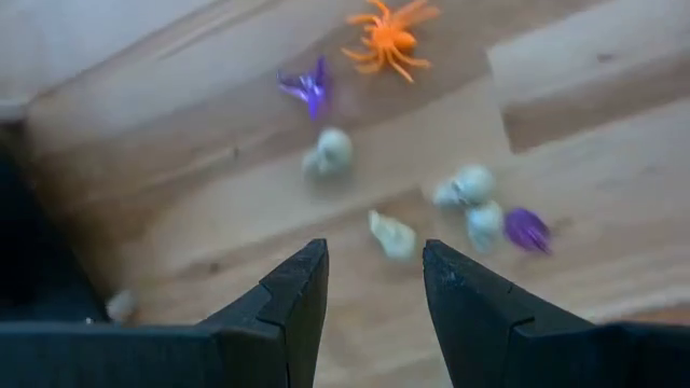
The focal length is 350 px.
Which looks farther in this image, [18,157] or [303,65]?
[18,157]

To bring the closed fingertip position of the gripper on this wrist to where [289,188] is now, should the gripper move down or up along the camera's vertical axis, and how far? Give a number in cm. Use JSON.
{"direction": "up", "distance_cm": 2.3}

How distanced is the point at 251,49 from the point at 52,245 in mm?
131

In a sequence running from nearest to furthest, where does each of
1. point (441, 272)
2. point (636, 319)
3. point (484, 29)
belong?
point (441, 272) < point (484, 29) < point (636, 319)

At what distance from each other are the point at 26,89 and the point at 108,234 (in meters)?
0.07

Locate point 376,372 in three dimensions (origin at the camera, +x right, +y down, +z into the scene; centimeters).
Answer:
(1.5, 9.1, 18.1)

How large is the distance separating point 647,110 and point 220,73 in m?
0.17

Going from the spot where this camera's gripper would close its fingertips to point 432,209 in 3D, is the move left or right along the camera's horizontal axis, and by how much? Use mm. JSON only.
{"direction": "right", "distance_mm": 27}

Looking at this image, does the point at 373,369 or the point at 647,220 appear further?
the point at 373,369

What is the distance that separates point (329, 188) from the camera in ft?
0.51

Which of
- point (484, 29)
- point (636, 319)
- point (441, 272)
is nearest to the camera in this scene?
point (441, 272)

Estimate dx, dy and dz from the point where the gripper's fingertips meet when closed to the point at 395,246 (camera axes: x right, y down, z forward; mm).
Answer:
(12, 3, 49)

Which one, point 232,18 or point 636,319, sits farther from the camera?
point 636,319

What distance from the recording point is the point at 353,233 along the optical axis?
15.9cm

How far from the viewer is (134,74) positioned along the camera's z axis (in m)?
0.15

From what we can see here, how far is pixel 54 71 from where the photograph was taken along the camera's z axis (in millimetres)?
152

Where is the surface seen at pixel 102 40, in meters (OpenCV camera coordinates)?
(-0.103, -0.066, 0.146)

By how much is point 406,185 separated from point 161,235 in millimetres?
120

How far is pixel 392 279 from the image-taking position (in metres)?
0.16

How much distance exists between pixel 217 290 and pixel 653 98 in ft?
0.68

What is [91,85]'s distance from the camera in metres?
0.15

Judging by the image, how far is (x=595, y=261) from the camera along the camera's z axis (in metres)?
0.15

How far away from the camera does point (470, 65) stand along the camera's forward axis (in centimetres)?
13.4

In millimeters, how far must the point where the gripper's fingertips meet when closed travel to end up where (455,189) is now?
51

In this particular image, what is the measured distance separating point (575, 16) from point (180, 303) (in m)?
0.22

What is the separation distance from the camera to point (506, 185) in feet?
0.48

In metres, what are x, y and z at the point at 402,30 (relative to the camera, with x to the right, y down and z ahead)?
(0.021, -0.063, 0.132)
